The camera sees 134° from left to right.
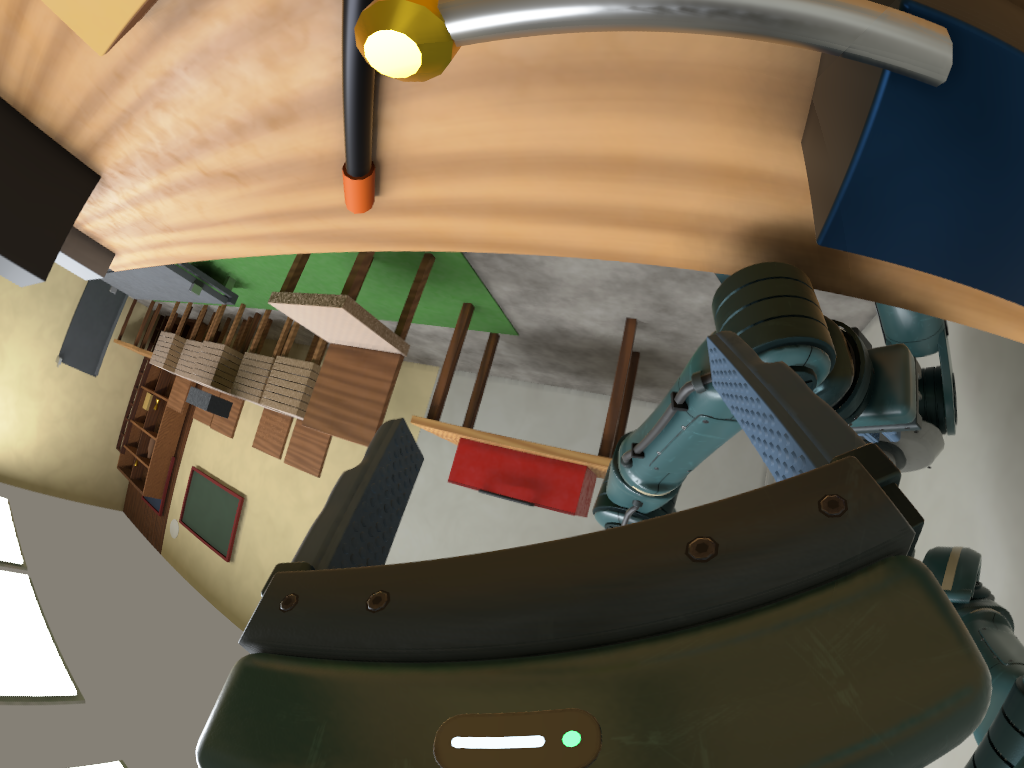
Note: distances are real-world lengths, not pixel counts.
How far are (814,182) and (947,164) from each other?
61 millimetres

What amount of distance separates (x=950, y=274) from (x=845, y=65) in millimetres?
89

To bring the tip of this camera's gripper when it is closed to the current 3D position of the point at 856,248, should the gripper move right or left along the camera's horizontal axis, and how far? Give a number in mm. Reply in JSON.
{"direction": "right", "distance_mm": 109}

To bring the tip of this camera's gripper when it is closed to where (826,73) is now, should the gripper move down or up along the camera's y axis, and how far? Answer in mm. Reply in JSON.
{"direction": "up", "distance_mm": 115}

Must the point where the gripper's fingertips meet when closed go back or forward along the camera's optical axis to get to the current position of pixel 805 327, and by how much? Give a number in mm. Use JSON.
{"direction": "forward", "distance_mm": 19}

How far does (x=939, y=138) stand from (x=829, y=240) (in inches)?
2.39

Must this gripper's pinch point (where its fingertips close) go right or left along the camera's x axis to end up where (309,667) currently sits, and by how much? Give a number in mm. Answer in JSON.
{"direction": "left", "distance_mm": 47}

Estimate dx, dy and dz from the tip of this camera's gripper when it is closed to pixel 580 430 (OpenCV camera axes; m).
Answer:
(0.496, 0.341, 3.085)

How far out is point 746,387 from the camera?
0.106m

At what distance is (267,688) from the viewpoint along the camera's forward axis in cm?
4.9

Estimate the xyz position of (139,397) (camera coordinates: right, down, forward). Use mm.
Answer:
(-5647, 205, 4969)

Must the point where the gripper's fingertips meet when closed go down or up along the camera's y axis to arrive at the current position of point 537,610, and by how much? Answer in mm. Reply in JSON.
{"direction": "down", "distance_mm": 24}

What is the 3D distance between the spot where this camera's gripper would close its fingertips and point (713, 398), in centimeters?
12.8

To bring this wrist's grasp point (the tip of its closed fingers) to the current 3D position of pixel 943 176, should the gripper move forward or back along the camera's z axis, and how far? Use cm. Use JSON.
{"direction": "back", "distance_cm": 7.9}

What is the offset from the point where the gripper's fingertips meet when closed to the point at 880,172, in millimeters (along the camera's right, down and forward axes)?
(93, -69, -66)

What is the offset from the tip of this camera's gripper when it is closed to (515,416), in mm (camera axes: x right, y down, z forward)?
(12, 248, 3279)

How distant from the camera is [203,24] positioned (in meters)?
0.133

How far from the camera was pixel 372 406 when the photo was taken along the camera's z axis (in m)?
1.706

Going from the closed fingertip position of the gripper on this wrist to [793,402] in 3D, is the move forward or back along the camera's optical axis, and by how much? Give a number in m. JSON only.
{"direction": "back", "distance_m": 0.062}

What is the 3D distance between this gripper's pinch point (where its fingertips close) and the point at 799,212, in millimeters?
168
